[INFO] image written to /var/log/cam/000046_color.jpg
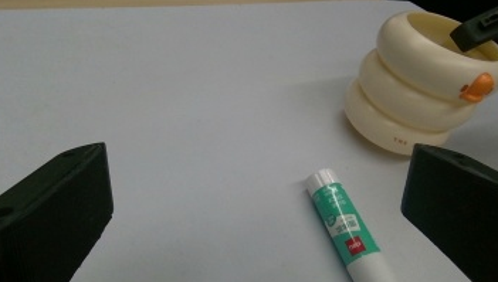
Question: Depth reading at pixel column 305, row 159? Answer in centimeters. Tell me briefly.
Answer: About 28.2 cm.

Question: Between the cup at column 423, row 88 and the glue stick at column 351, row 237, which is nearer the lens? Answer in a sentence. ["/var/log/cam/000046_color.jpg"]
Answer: The glue stick is closest.

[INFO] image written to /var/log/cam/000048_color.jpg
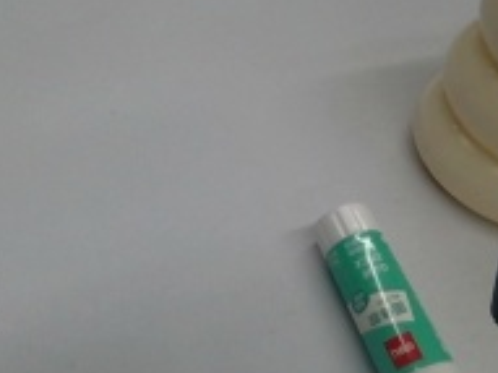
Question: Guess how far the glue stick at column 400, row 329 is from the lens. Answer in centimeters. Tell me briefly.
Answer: About 20.5 cm.

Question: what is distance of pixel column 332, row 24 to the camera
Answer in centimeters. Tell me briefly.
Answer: 36.4 cm or so.

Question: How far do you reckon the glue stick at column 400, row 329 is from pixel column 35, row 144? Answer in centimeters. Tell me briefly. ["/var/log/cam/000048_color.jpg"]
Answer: About 17.2 cm apart.

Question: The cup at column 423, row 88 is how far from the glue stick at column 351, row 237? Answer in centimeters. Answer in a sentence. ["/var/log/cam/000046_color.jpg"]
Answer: The distance is about 13.0 cm.

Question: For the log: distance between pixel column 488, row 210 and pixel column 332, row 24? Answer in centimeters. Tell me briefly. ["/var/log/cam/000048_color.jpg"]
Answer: Just about 15.8 cm.

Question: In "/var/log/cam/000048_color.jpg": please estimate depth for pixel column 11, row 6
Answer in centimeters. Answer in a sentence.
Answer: It's roughly 30.7 cm from the lens.

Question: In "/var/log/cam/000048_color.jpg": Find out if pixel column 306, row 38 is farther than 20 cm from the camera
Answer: yes

